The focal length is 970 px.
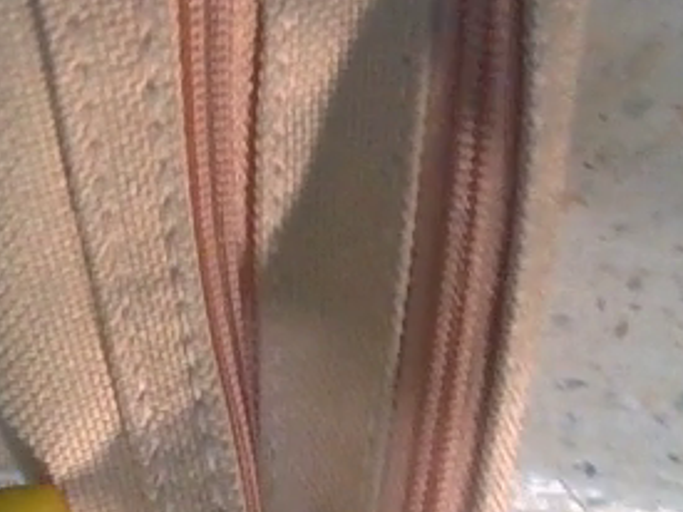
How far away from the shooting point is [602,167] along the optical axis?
117 mm

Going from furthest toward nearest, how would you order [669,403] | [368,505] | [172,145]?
[669,403]
[368,505]
[172,145]

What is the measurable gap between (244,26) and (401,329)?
0.032m

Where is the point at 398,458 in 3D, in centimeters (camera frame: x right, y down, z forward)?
(0.6, 1.9, 9.4)

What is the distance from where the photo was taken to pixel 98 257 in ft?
0.244

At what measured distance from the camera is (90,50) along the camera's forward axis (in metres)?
0.066

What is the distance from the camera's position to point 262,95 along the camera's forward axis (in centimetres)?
7.6

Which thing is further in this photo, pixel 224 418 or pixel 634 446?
pixel 634 446

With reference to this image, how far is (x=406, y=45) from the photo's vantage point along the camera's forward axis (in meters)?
0.078

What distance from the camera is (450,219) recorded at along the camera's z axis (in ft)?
0.276

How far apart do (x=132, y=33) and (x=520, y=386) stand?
0.055 m

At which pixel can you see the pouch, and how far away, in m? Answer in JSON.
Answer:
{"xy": [83, 95], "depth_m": 0.067}

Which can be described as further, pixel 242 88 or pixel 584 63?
pixel 584 63

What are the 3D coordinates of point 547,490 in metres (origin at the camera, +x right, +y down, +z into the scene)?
(0.028, 0.032, 0.134)

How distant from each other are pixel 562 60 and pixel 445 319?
26mm

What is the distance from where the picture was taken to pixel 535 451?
0.431 ft

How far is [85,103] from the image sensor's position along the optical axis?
0.221 feet
